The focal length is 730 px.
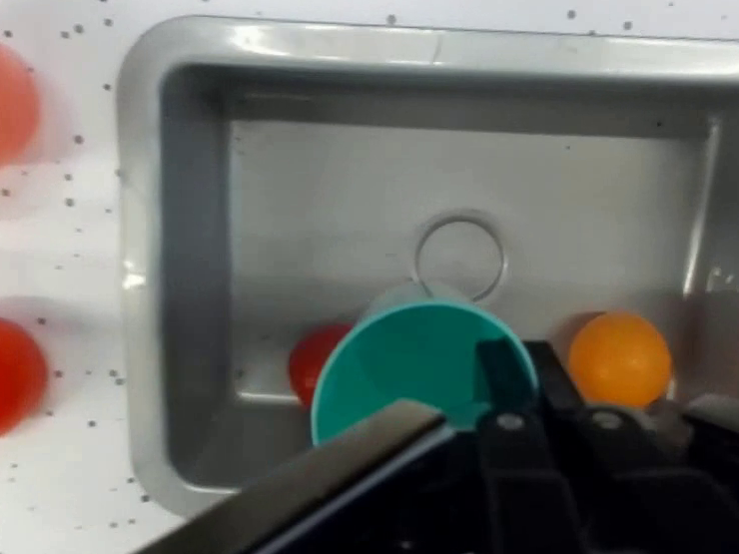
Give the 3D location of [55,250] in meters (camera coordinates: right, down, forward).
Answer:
(-0.112, -0.009, 0.268)

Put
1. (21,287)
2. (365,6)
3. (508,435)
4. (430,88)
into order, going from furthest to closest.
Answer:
(430,88)
(21,287)
(365,6)
(508,435)

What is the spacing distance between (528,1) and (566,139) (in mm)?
84

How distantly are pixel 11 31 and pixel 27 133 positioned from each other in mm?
34

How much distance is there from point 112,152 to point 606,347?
203mm

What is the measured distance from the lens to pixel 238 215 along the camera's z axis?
12.91 inches

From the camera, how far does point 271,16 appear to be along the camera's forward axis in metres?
0.25

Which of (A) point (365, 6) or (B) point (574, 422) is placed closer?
(B) point (574, 422)

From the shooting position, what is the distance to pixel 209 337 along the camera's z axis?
0.32 metres

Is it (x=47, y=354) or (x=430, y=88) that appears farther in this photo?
(x=430, y=88)

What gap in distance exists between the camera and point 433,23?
0.801 feet

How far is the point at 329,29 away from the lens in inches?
9.66

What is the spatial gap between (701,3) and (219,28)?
0.16 m

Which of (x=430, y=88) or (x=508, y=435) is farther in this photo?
(x=430, y=88)

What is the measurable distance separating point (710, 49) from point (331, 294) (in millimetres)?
180

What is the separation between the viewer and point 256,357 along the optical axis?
0.34 meters

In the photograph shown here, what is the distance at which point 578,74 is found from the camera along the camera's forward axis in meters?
0.24

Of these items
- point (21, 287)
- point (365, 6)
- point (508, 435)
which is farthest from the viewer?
point (21, 287)

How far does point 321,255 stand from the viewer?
0.33 meters

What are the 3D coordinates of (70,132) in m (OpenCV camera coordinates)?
(-0.102, -0.049, 0.259)

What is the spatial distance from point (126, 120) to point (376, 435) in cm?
17.9

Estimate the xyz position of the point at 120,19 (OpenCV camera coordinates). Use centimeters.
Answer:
(-8.2, -8.5, 25.0)

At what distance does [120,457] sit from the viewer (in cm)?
28.4
